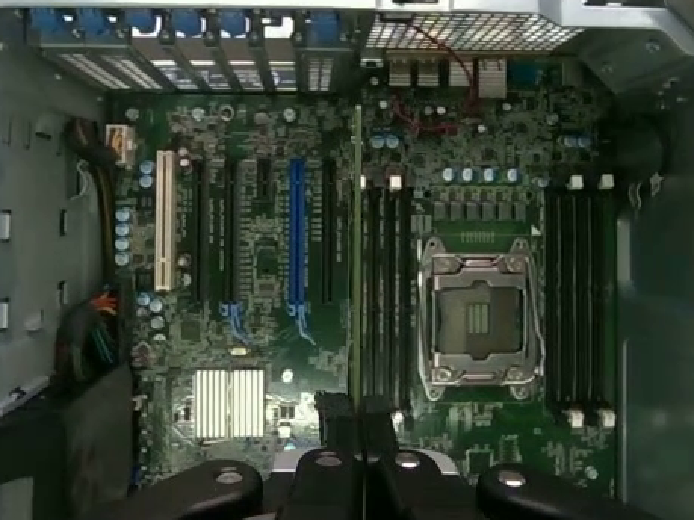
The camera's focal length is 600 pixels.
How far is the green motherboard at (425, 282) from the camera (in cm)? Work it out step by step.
True span ~ 30.2 cm
Edges: (137, 292), (609, 277)
Span in the image = sqrt((609 - 137)**2 + (292 - 277)**2) = 472 px
Distance from the camera = focal length * true span / span in the image = 600 * 30.2 / 472 = 38.4 cm
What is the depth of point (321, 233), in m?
0.381
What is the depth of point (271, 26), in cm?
27.6
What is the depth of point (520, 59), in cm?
36.5
